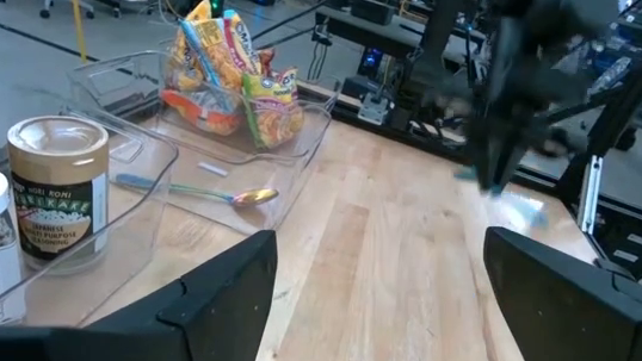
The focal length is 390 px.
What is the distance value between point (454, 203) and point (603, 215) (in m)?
0.377

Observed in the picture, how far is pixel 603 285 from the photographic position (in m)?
0.067

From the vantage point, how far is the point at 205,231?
407 mm

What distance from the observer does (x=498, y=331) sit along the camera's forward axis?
1.278 feet

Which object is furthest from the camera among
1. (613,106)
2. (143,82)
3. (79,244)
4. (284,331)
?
(613,106)

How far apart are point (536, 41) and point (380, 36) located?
2.391ft

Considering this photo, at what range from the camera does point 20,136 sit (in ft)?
0.870

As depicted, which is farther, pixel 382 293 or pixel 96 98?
pixel 96 98

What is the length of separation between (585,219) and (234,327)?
75.9 centimetres

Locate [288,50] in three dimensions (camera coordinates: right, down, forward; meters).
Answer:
(-0.344, -1.390, 4.117)

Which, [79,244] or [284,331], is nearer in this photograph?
[79,244]

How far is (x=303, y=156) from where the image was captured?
0.590 m

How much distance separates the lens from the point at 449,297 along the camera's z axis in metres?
0.415

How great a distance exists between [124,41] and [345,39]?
110.67 inches

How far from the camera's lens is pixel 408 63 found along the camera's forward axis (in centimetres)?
71.3

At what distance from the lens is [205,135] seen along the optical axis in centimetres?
56.8

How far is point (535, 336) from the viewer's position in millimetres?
81

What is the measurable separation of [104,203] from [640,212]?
3.054 ft

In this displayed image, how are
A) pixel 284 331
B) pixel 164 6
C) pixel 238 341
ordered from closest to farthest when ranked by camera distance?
pixel 238 341 < pixel 284 331 < pixel 164 6

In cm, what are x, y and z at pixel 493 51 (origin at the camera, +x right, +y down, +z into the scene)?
(18.7, -14.0, 40.5)

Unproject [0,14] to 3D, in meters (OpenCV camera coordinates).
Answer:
(-2.464, -1.281, 3.068)

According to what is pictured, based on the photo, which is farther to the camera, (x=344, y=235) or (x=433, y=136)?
(x=433, y=136)

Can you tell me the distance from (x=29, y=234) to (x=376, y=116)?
2.034ft
